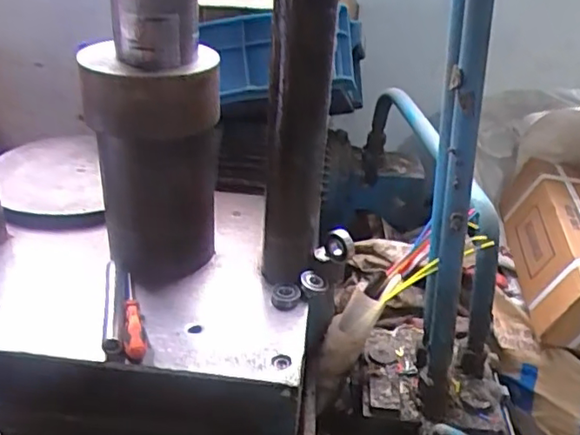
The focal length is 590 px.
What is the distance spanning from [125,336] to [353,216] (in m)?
0.615

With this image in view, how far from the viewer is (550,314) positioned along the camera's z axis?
100.3 centimetres

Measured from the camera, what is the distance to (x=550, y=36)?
3.701ft

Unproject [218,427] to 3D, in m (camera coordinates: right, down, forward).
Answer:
(-0.075, 0.221, 0.626)

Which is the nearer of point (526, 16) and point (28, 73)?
point (526, 16)

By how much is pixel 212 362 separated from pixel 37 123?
3.113 ft

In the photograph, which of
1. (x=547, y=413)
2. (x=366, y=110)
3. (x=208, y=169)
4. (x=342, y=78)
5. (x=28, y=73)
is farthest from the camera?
(x=366, y=110)

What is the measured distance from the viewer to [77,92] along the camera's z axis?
1.217 m

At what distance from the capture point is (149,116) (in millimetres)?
597

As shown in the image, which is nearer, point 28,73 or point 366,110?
point 28,73

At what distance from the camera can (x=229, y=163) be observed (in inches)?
41.36

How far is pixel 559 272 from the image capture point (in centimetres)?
98.7

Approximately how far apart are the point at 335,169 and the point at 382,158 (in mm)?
93

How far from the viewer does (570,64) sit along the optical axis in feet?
3.867

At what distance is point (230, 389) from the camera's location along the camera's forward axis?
589 mm

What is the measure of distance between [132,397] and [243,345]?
0.123 metres

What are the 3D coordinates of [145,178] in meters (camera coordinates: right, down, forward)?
(-0.160, -0.043, 0.657)

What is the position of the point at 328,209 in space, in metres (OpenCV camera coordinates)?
(0.071, -0.015, 1.106)

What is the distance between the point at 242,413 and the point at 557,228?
0.690 metres

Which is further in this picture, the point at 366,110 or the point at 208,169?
the point at 366,110

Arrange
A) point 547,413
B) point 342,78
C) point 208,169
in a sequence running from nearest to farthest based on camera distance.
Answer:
point 208,169
point 342,78
point 547,413

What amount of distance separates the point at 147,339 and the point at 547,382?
72.7 centimetres

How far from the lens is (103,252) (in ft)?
2.469
